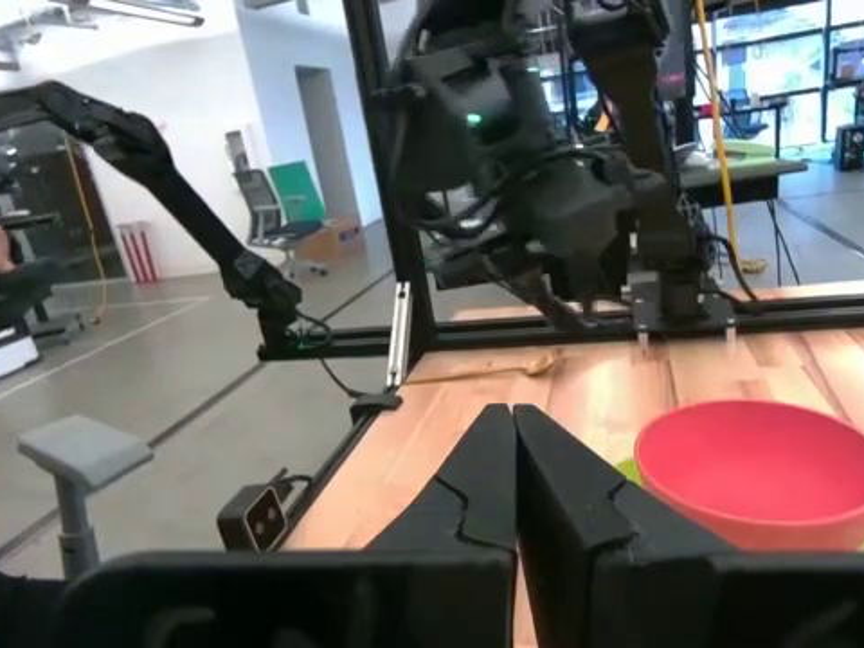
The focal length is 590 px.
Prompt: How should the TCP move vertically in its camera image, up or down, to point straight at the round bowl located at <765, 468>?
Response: down

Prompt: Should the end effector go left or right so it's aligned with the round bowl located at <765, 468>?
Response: right

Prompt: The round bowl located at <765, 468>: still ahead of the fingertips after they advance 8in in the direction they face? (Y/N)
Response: Y

